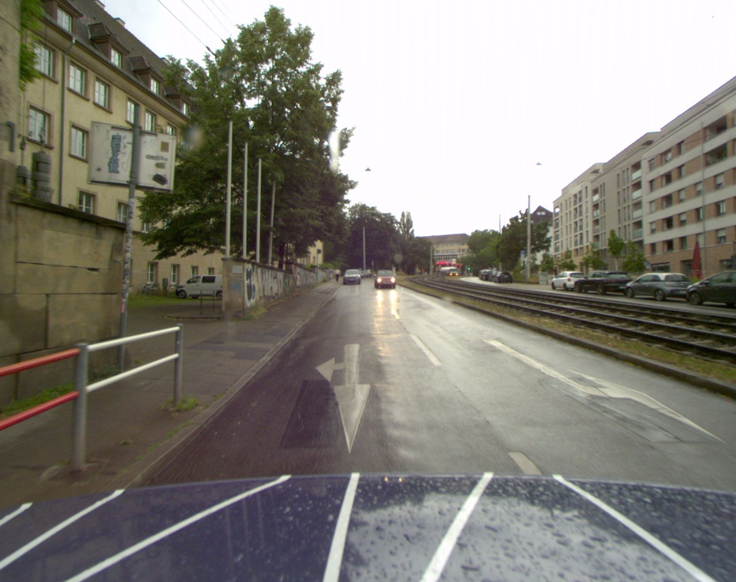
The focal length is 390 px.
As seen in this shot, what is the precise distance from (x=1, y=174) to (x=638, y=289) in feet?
86.8

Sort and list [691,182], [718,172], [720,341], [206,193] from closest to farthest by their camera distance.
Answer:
[720,341]
[206,193]
[718,172]
[691,182]

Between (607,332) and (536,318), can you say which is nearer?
(607,332)

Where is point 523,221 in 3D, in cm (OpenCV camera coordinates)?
(1999, -898, 5104)

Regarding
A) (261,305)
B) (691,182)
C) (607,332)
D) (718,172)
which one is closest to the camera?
(607,332)

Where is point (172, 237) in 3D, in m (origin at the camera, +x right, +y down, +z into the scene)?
(-9.68, -2.64, 19.07)

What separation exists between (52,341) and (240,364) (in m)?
3.00

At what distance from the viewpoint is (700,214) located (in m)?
45.6

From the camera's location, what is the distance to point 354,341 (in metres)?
9.46

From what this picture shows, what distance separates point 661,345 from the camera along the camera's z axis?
8.13 m

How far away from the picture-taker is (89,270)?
4.99 meters

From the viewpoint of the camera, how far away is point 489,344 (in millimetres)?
8667

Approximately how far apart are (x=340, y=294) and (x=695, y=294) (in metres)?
18.7

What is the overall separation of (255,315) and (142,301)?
16.1 meters

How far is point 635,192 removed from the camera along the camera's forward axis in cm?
5975

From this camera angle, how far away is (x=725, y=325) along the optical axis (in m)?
11.9

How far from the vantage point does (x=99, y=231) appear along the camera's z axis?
5.05 meters

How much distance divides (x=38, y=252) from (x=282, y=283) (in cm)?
1400

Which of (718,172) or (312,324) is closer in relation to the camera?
(312,324)

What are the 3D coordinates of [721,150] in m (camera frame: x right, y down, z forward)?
(38.41, -15.26, 43.51)

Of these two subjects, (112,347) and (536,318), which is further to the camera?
(536,318)

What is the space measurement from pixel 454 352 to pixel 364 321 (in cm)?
514

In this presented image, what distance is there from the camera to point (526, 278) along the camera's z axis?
46070 millimetres
